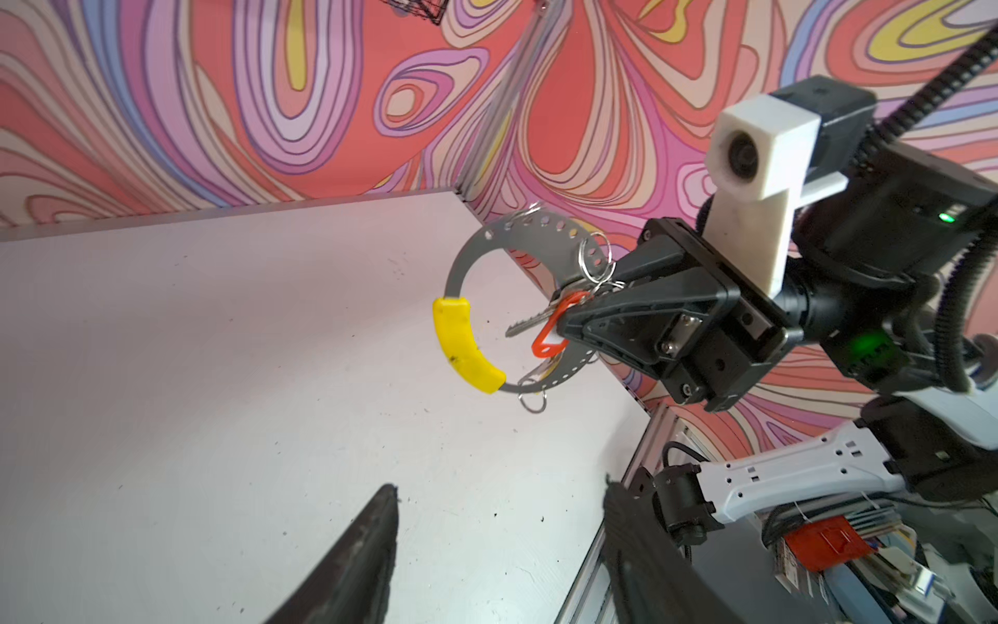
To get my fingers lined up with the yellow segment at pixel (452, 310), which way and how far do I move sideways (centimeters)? That's 2.1 centimeters left.
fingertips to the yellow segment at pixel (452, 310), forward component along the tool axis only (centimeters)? 8.4 centimeters or so.
